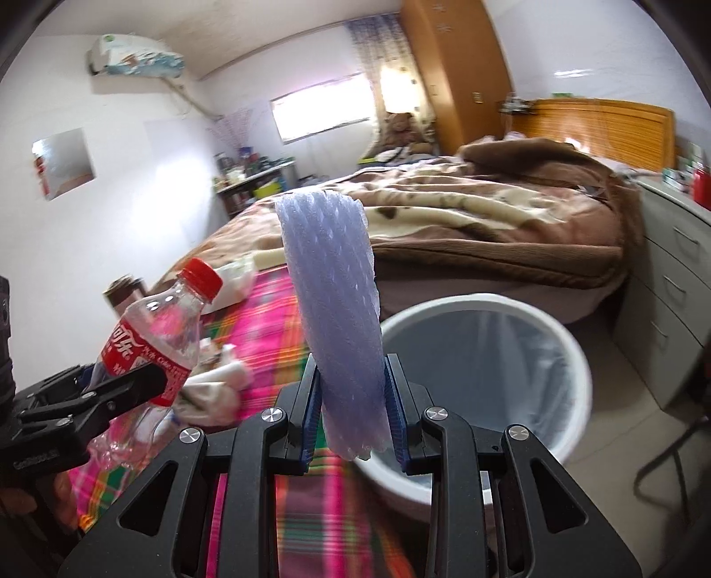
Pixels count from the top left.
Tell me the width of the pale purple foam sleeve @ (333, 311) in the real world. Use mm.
approximately 28 millimeters

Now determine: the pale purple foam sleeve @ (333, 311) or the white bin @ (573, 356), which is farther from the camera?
the white bin

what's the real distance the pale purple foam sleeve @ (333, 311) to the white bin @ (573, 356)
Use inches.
approximately 9.4 inches

